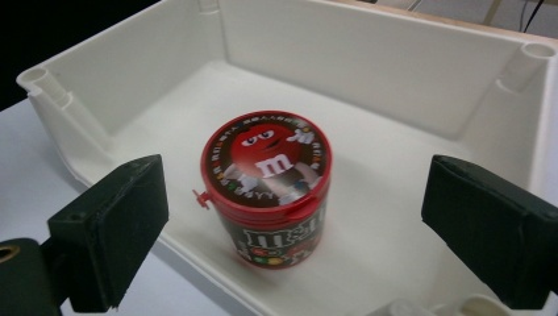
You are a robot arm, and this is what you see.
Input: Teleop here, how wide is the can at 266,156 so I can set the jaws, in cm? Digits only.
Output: 5.6
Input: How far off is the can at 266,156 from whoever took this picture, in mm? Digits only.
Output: 135
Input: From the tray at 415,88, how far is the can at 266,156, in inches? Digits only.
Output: 6.1
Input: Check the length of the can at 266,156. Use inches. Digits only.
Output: 3.5
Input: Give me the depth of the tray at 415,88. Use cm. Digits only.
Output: 22.5
